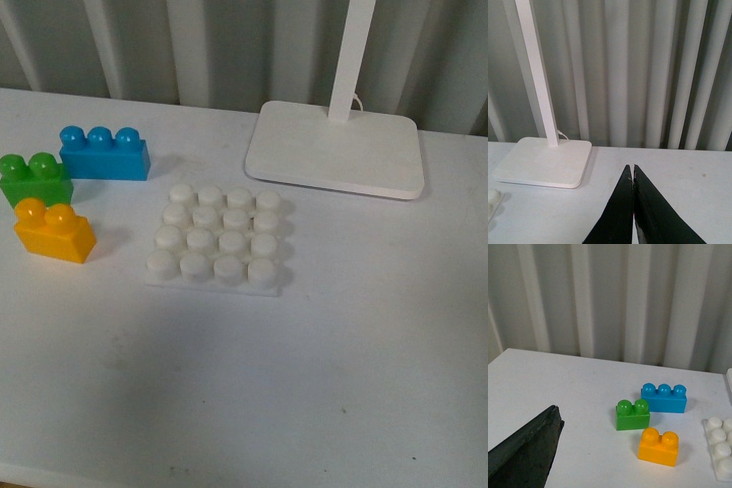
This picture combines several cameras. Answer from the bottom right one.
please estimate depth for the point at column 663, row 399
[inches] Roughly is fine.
~19 in.

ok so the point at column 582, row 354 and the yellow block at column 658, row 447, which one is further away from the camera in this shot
The point at column 582, row 354.

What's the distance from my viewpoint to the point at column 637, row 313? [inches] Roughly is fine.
~25 in.

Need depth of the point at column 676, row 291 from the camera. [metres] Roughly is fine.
~0.58 m.

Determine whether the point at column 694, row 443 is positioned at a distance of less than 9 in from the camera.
No.

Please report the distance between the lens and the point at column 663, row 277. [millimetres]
~594 mm.

